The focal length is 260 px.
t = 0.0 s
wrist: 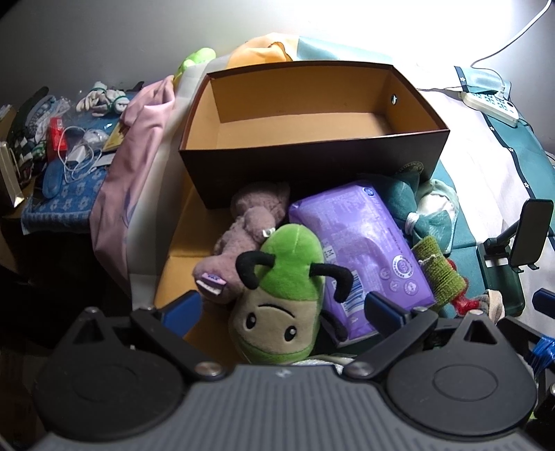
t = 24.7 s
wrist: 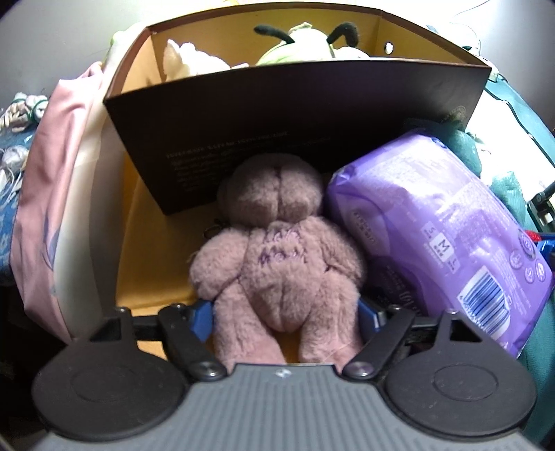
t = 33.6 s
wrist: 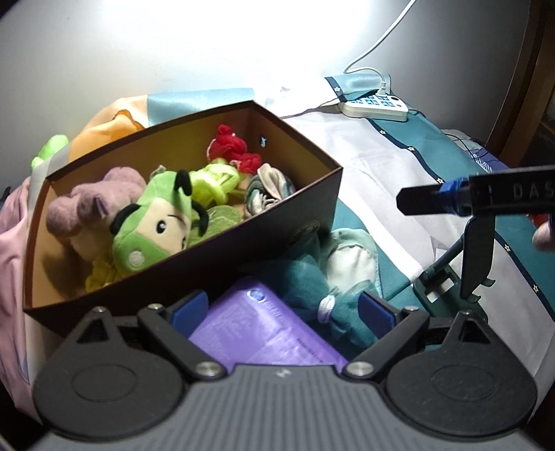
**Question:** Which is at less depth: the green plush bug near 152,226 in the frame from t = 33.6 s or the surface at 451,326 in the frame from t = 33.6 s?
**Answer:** surface at 451,326 in the frame from t = 33.6 s

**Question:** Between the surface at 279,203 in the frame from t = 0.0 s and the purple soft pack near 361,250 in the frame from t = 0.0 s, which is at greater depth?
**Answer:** surface at 279,203 in the frame from t = 0.0 s

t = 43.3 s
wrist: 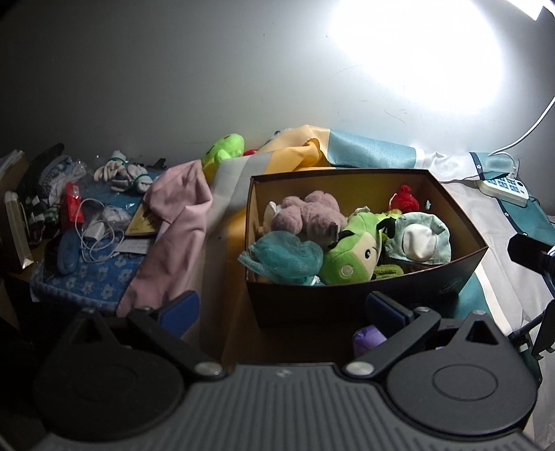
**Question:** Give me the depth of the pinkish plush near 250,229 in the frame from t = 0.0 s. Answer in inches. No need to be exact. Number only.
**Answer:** 9

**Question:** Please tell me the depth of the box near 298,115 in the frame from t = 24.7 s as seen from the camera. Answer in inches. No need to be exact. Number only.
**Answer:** 5

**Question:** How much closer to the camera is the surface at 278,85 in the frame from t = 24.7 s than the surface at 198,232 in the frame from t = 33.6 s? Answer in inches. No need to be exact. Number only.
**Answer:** 7

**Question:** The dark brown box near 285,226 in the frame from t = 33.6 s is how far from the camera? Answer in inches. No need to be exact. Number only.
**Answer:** 9

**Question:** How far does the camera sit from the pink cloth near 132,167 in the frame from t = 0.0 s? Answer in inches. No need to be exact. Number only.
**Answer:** 15

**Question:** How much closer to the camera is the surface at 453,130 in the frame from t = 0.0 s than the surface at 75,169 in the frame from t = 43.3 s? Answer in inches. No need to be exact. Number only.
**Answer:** 6

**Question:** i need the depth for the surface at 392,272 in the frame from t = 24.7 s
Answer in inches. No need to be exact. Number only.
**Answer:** 5

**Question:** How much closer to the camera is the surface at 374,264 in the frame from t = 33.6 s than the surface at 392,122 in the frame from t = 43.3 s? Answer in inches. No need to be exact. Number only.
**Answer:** 12

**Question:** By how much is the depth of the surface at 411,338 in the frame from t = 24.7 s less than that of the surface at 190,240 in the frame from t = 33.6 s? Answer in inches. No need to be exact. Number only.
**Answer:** 8

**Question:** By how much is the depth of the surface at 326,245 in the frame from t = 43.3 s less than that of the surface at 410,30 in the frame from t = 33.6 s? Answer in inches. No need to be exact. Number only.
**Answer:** 8

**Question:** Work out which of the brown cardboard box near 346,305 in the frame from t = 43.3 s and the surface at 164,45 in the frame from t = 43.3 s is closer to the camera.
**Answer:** brown cardboard box near 346,305 in the frame from t = 43.3 s

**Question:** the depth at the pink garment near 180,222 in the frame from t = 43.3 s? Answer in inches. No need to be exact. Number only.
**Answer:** 15

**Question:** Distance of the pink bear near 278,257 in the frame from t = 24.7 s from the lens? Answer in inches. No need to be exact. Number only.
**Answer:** 5

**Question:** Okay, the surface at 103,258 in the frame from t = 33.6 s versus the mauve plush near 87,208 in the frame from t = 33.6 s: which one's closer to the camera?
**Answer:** mauve plush near 87,208 in the frame from t = 33.6 s

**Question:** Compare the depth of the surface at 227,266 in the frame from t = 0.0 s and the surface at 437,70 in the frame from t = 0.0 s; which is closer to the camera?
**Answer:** surface at 227,266 in the frame from t = 0.0 s

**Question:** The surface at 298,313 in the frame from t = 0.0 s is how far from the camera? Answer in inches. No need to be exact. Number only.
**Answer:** 8

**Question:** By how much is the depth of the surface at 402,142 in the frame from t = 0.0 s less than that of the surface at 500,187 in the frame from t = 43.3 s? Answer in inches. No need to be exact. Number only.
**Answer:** 10

